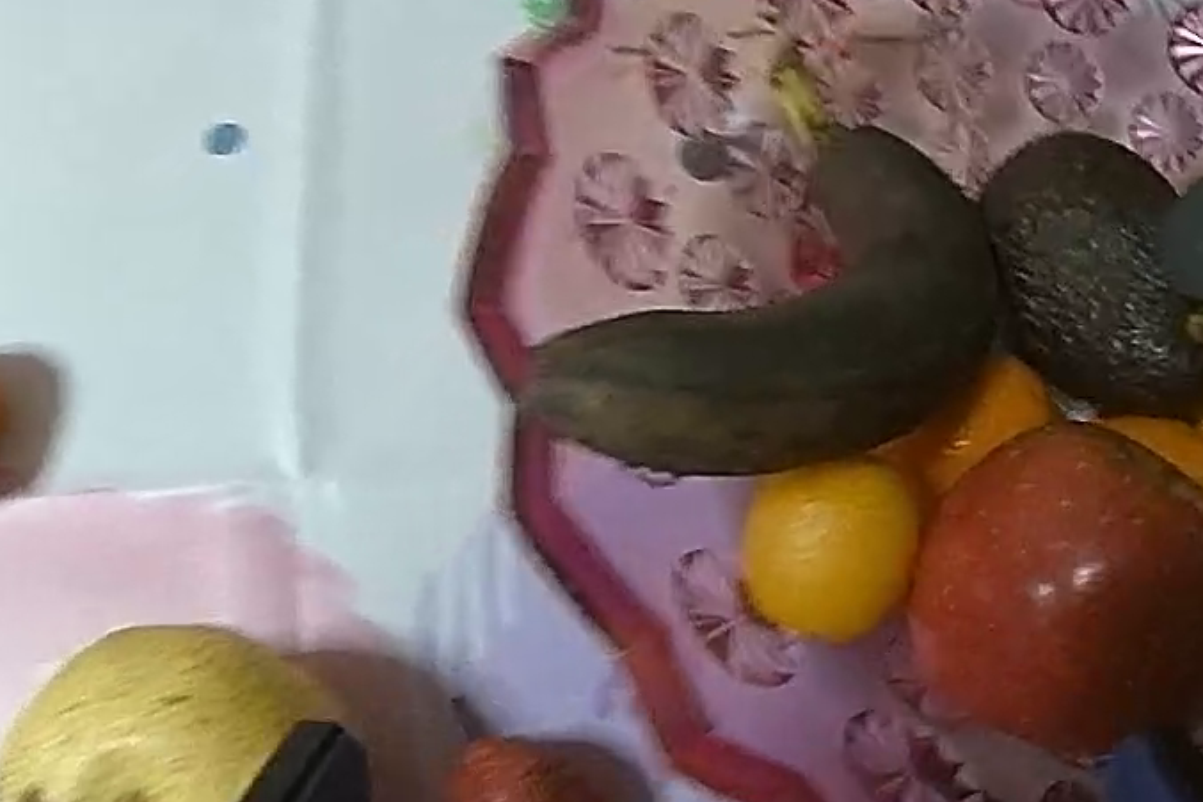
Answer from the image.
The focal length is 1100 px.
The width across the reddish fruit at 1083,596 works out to 5.7 centimeters.
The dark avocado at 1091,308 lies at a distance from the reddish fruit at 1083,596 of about 7.8 centimeters.
